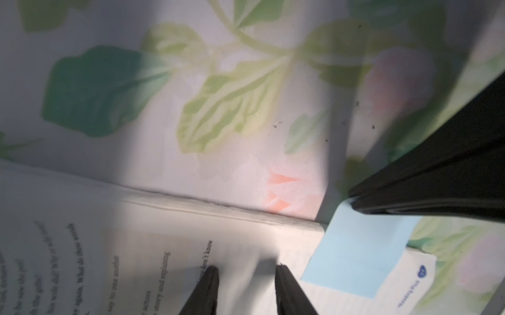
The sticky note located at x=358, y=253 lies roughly 6 cm from the fingertips.
